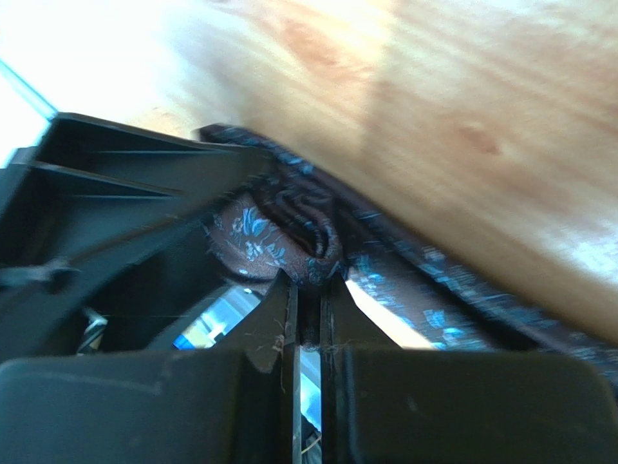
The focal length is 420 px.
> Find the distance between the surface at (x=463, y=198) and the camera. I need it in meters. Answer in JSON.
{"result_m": 0.104}
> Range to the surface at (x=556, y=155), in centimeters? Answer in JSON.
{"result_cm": 7.8}
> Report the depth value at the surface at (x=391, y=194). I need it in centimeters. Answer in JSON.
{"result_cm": 12.6}
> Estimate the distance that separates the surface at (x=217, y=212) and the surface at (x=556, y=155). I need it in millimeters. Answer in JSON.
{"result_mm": 107}
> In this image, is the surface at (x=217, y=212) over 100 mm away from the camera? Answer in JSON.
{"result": true}
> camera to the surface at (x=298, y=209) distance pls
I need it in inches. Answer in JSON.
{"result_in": 5.5}
